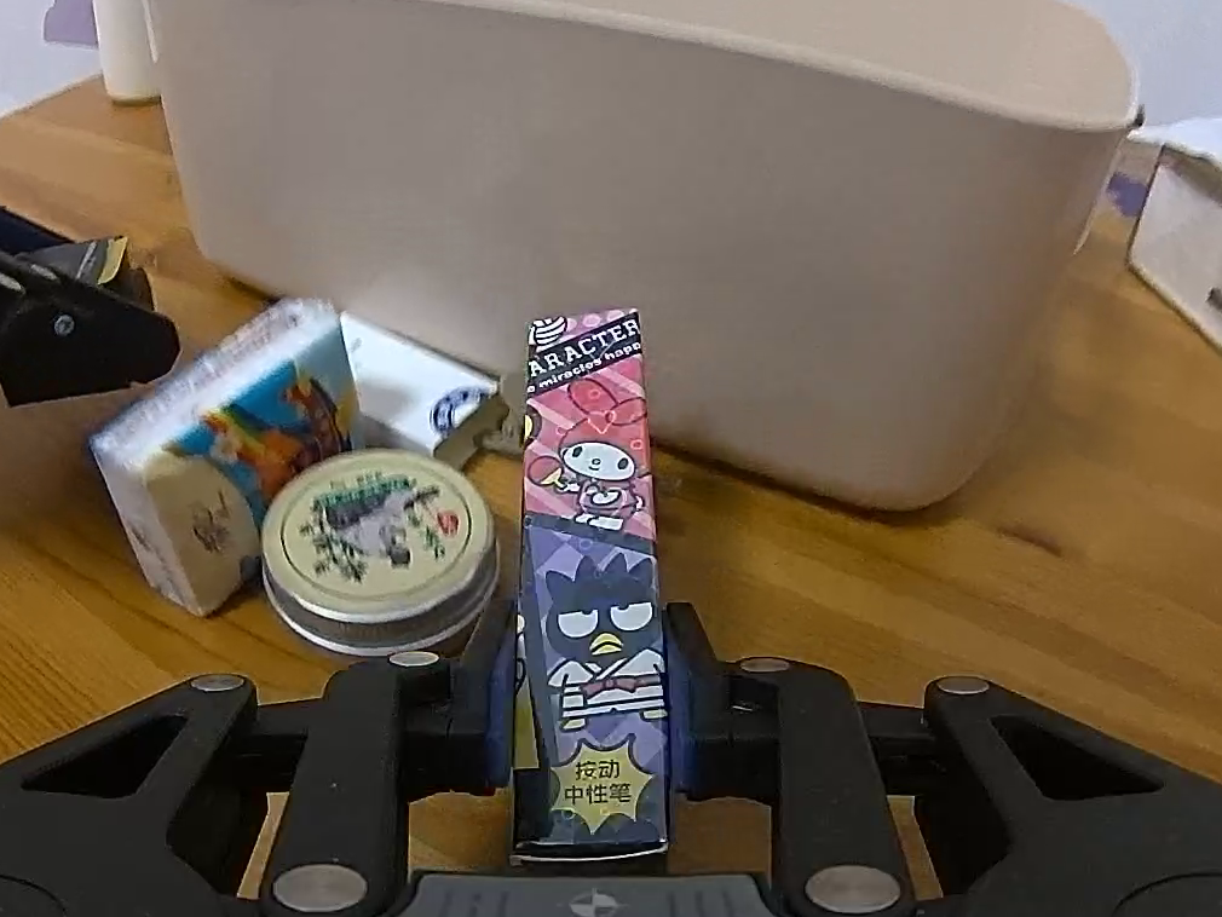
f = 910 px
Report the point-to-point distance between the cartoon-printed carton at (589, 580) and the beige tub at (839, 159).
9.7 centimetres
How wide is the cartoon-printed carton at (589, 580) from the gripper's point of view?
2.0 centimetres
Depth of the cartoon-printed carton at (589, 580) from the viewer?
13.0 centimetres
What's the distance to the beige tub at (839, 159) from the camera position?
16.8 centimetres
